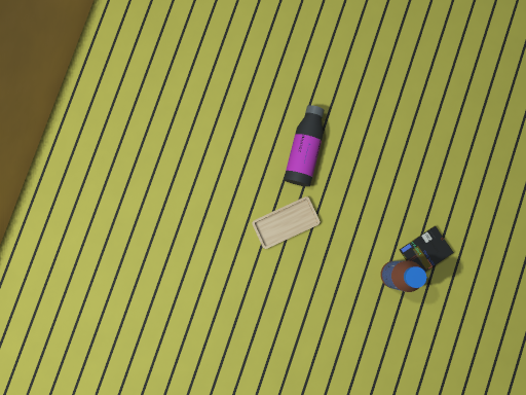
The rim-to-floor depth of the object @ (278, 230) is 0.8 centimeters.
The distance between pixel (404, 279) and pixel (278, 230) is 23.4 centimeters.
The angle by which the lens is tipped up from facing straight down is 6°.
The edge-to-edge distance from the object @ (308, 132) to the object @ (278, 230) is 1.7 centimeters.
